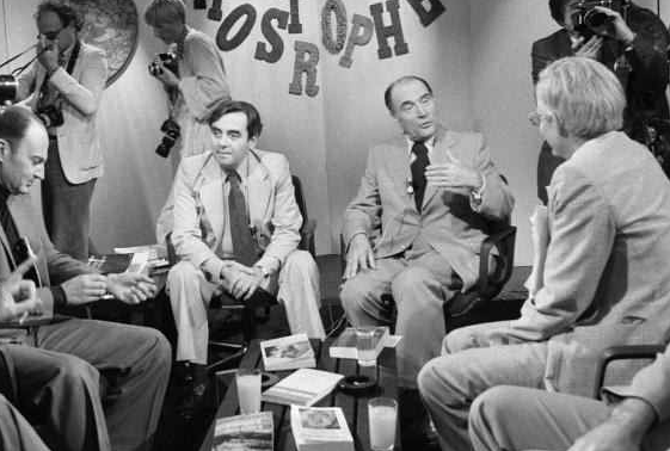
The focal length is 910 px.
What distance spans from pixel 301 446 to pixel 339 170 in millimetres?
3998

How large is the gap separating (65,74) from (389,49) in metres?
2.13

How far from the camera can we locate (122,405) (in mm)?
3128

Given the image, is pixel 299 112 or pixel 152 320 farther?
pixel 299 112

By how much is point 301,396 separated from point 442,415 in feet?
1.51

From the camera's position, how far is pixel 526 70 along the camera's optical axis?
5.63 metres

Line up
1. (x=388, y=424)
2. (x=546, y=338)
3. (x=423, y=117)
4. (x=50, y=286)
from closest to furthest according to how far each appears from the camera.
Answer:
(x=388, y=424)
(x=546, y=338)
(x=50, y=286)
(x=423, y=117)

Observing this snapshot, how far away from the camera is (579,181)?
2514 mm

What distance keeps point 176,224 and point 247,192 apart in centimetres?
36

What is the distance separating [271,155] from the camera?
4264mm

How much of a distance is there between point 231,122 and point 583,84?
1806 millimetres

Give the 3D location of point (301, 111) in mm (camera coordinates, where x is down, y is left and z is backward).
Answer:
(-765, 225, -6066)

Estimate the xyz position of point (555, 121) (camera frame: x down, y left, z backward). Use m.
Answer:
(-0.31, -0.64, -2.71)

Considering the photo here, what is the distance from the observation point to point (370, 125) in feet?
19.7

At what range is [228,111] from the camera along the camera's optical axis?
4041mm

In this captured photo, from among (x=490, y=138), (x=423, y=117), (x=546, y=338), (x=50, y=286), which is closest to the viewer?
(x=546, y=338)

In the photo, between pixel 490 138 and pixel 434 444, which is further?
pixel 490 138

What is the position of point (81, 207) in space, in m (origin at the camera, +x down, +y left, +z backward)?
(-0.10, 1.43, -5.03)

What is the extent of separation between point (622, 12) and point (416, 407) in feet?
7.76

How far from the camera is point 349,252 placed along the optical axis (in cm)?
405

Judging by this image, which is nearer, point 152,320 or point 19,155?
point 19,155

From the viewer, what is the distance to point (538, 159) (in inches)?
226

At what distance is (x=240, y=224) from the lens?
411 centimetres
